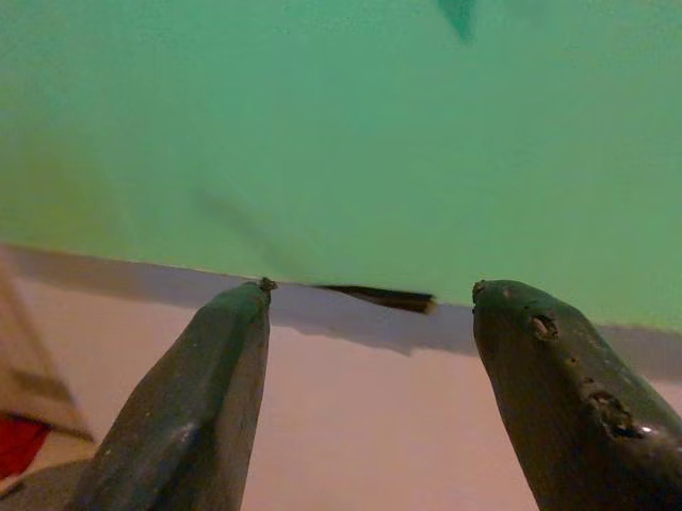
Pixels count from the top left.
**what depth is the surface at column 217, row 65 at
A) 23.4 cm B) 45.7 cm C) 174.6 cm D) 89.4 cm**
A)

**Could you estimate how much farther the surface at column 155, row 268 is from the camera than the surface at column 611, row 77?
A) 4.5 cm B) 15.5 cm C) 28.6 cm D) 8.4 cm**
B)

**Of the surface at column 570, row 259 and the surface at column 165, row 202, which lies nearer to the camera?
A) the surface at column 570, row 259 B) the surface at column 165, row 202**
A)

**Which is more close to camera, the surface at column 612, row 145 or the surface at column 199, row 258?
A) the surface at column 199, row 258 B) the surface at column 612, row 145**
B)

